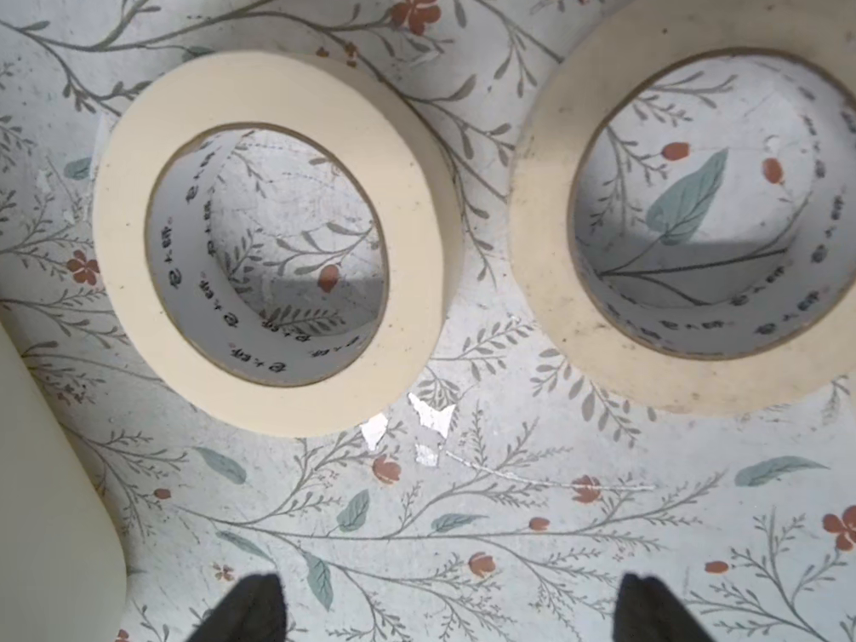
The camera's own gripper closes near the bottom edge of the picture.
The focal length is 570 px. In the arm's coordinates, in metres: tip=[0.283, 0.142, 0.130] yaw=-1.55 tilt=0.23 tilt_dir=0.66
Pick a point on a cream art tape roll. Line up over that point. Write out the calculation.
Cream art tape roll: at (721, 260)
Spot straight below the gripper: (508, 329)
Offset right in the picture ≈ 0.073 m
Offset up in the picture ≈ 0.028 m
Picture right, in the arm's axes = (cos(yaw), sin(yaw)) = (cos(-1.55), sin(-1.55)) = (0.021, -1.000)
Picture up, in the arm's axes = (-sin(yaw), cos(yaw)) = (1.000, 0.021)
Move = offset right × picture right + offset up × picture up = 0.073 × (0.021, -1.000) + 0.028 × (1.000, 0.021) = (0.030, -0.072) m
New position = tip + move = (0.283, 0.142) + (0.030, -0.072) = (0.313, 0.070) m
Length of the move = √(0.030² + (-0.072)²) = 0.078 m
Lined up before moving (within 0.02 m)? 0.078 ≥ 0.02, so no
